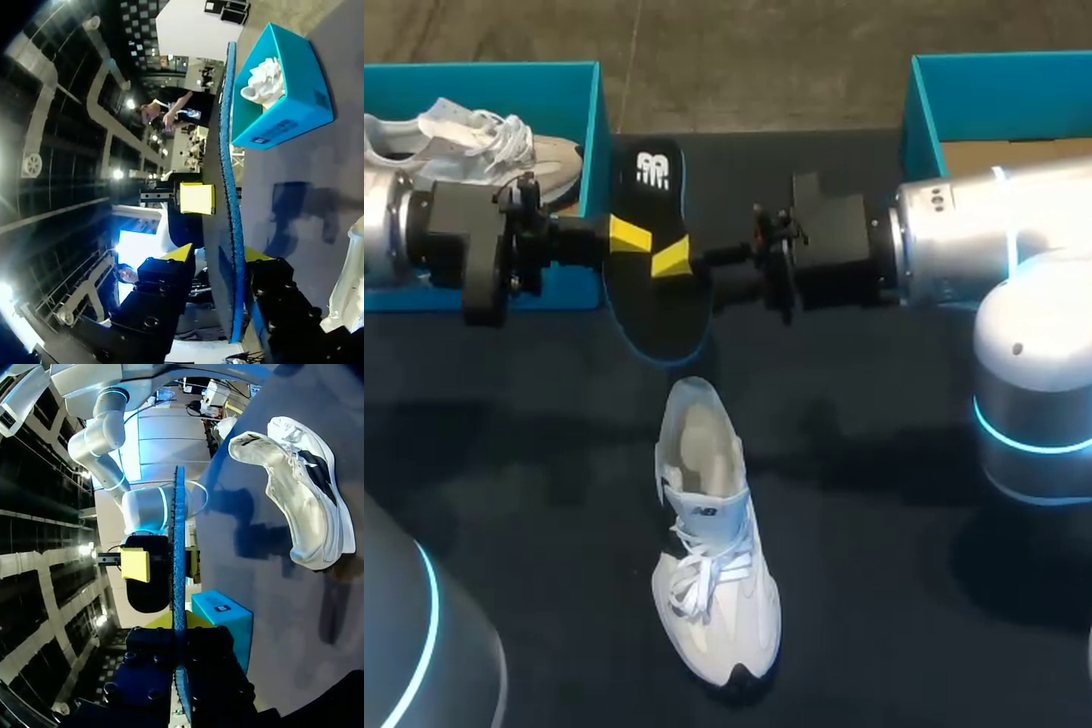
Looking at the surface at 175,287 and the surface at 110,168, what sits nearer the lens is the surface at 175,287.
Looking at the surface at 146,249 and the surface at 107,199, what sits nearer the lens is the surface at 146,249.
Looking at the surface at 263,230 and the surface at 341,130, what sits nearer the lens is the surface at 341,130.
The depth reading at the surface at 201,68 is 18.1 ft.
